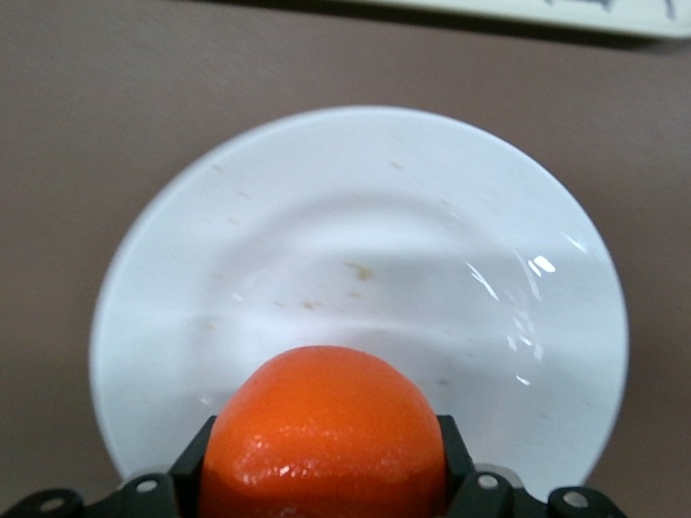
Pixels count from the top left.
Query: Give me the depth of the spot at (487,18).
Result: ~18.9 cm
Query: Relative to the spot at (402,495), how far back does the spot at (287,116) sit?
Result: ~8.9 cm
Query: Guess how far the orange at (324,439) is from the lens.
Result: ~10.8 cm
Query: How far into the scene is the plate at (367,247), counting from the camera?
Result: ~19.9 cm
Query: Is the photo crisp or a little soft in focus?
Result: It's a little soft and blurry overall.
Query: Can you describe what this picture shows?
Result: A smooth, shiny orange object is held between the black jaws of a gripper at the bottom of the view. Beyond it is a round white plate with a few small brownish marks, resting on a plain brown surface. Part of a pale object with dark markings shows at the top right edge.
